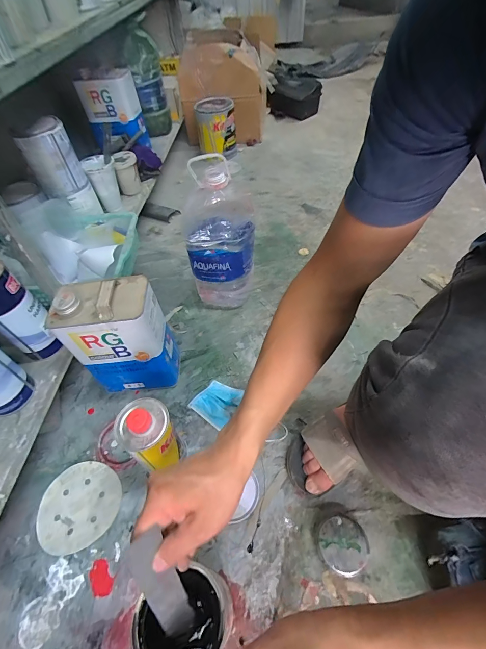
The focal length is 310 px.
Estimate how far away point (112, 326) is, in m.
0.586
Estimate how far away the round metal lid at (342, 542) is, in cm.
49.7
